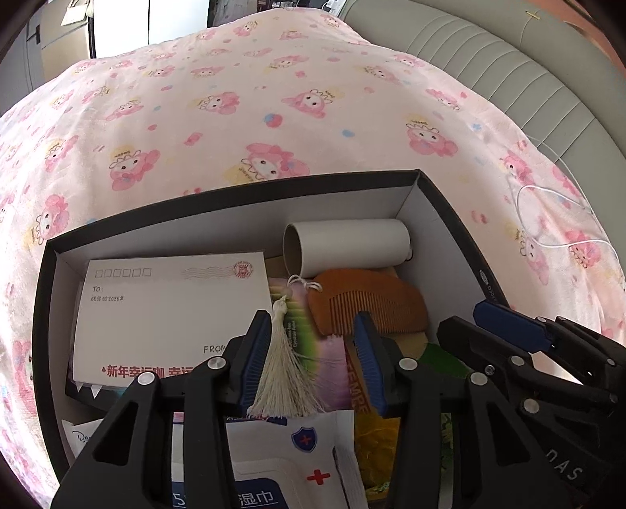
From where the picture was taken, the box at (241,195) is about 143 millimeters away.
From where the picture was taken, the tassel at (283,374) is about 122 millimeters away.
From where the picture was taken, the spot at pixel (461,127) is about 340 millimeters away.
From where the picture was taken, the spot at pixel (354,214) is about 187 millimeters away.
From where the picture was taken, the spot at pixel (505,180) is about 292 millimeters away.
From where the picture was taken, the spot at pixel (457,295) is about 167 millimeters away.
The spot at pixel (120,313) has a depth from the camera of 116 millimeters.
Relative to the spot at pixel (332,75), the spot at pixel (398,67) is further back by 60 millimeters.
